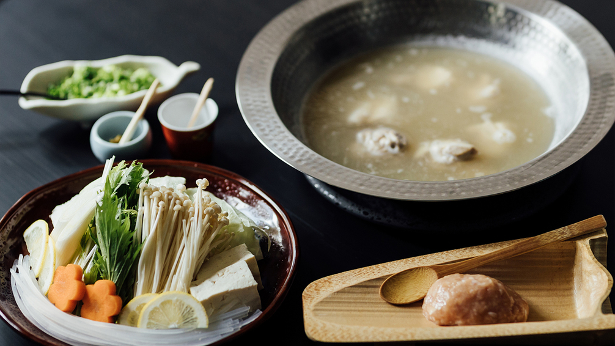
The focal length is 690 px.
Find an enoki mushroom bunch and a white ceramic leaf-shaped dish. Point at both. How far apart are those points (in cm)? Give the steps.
Enoki mushroom bunch: pixel (175, 235), depth ≈ 53.4 cm
White ceramic leaf-shaped dish: pixel (104, 103), depth ≈ 68.5 cm
Difference in the image plane ≈ 15.3 cm
Depth difference = 68.5 - 53.4 = 15.1 cm
Straight-line distance = sqrt(difference in the image plane^2 + depth difference^2) = sqrt(15.3^2 + 15.1^2) = 21.5 cm
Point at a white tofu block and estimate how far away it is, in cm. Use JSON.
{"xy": [227, 288], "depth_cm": 49.6}
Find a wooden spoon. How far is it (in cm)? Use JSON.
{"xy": [428, 274], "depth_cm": 53.4}
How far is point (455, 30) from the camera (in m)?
0.833
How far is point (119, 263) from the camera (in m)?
0.510
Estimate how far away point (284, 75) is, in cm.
72.7
